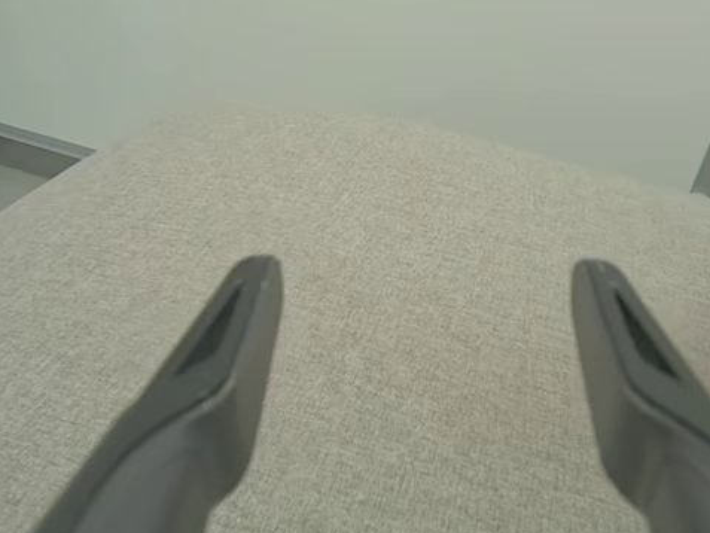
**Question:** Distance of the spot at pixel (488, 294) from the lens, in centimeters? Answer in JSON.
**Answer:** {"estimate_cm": 32.7}

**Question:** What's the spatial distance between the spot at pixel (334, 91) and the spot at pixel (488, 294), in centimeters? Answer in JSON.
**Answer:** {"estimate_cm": 55.7}

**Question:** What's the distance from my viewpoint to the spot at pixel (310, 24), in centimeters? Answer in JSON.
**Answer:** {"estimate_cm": 80.7}

